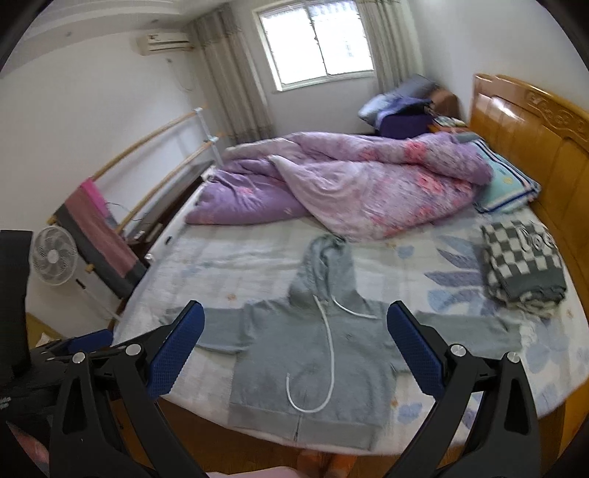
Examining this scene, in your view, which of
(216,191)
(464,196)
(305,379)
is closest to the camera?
(305,379)

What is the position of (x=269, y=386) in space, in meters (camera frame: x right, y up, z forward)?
(-0.065, -0.391, 0.511)

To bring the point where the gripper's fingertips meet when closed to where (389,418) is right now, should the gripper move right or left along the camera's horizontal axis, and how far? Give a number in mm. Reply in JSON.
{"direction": "right", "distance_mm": 225}

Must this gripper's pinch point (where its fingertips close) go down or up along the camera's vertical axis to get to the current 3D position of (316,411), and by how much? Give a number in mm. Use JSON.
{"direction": "down", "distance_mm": 382}

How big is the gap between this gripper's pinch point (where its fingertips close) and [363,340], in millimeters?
510

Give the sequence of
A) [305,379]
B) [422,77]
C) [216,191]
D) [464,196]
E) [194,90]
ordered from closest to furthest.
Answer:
[305,379] → [464,196] → [216,191] → [422,77] → [194,90]

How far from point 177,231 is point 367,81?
2.834 m

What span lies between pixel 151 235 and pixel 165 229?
191 mm

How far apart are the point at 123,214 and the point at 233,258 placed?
1492mm

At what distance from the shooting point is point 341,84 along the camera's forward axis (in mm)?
2398

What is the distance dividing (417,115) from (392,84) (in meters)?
0.903

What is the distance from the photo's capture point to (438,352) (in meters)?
0.074

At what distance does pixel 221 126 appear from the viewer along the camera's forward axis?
2.843 m

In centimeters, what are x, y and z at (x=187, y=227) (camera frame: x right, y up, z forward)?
(-67.1, 8.8, 131.3)

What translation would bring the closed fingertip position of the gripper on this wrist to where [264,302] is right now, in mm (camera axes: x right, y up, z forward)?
(-99, -170, 603)

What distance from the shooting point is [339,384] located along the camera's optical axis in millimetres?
473

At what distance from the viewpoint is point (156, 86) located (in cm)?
171.1

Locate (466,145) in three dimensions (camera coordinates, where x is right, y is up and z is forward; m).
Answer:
(0.751, 0.417, 0.693)

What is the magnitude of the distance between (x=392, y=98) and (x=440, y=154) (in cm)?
177.1

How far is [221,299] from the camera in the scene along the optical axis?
80.4 cm

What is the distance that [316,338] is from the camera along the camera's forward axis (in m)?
0.591

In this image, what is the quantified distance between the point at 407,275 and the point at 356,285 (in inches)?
6.73

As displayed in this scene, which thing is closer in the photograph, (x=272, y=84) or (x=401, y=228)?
(x=401, y=228)

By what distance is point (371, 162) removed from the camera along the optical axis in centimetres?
94.7

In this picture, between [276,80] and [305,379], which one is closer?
[305,379]

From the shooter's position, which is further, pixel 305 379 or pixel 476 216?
pixel 476 216

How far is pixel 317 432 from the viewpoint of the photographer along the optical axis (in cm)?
39.3
